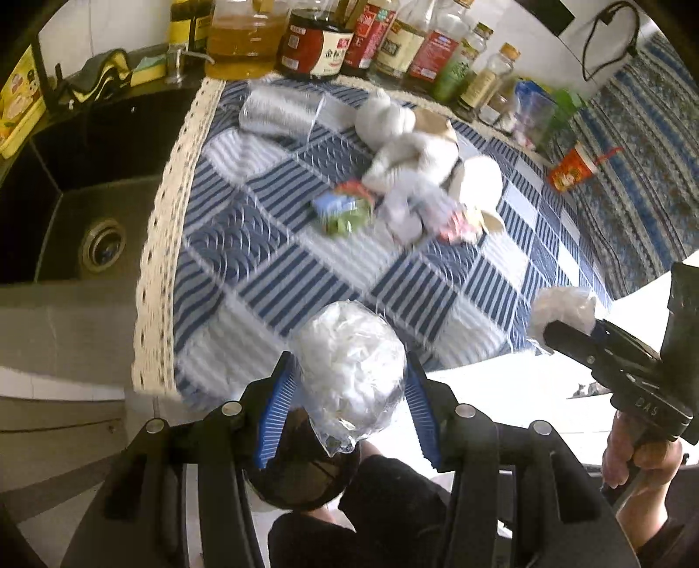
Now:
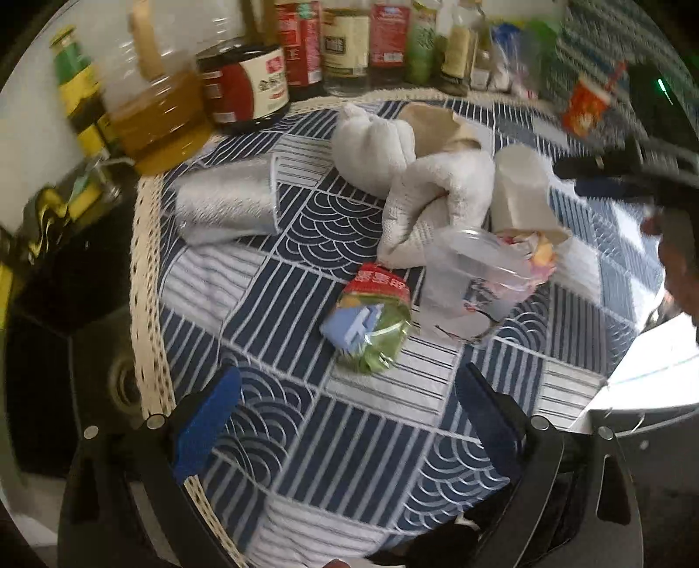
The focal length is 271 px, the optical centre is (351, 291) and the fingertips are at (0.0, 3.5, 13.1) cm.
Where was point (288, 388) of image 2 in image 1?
[274, 230]
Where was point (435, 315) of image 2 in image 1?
[387, 216]
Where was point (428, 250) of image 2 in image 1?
[395, 184]
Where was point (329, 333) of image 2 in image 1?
[318, 202]
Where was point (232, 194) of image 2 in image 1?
[287, 108]
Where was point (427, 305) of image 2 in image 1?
[382, 214]
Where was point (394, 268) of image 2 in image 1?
[370, 190]
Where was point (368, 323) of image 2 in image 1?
[344, 205]
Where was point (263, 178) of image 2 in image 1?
[313, 107]
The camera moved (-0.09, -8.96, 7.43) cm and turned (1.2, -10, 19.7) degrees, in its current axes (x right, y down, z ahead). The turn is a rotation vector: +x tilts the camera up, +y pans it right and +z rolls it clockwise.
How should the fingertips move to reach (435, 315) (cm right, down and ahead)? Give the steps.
Same point in image 1: (387, 216)
Lens distortion: small
With the camera's turn undone = (387, 216) rotated by (-1.2, 10, -19.7) degrees = (408, 204)
Disparity in y = 204 − 315 = -111 px
Pixels from centre = 204 − 291 = -87 px
Depth = (focal length × move down − pixels from centre × move ahead) ÷ disparity = (271 × (-8.96) − (-87) × 7.43) ÷ (-111) = (-2428.16 − (-646.41)) ÷ (-111) = -1781.75 ÷ (-111) = 16.1 cm
Right of the camera ≈ 5.2 cm
Down from the camera ≈ 1.4 cm
Offset = (right, down, depth) − fingertips = (5.2, 1.4, 16.1) − (0.0, 3.5, 13.1) = (5.2, -2.1, 3.0) cm
Would closing now pinch that exact spot? no
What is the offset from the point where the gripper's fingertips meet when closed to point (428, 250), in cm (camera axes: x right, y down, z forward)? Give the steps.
Same point in image 1: (395, 184)
Lens distortion: too large to triangulate
Estimated depth ≈ 13.6 cm
Right of the camera ≈ 4.1 cm
Down from the camera ≈ -2.2 cm
Offset = (right, down, depth) − fingertips = (4.1, -2.2, 13.6) − (0.0, 3.5, 13.1) = (4.1, -5.7, 0.5) cm
Would closing now pinch that exact spot? no
